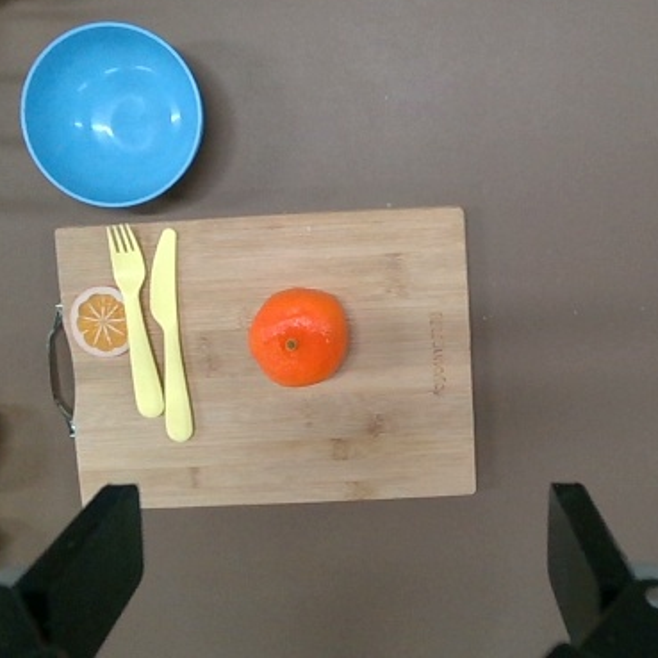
- Would the rectangular bamboo cutting board at [382, 430] remain out ahead of the end effector after it moves 90 cm forward?
- no
- How far must you still advance to be level with the matching yellow plastic knife at [164, 300], in cm?
- 39.0 cm
- How far must you still advance to be level with the orange at [300, 332], in cm?
- 33.4 cm
- left or right of the gripper, the matching yellow plastic knife at [164, 300]?
- left
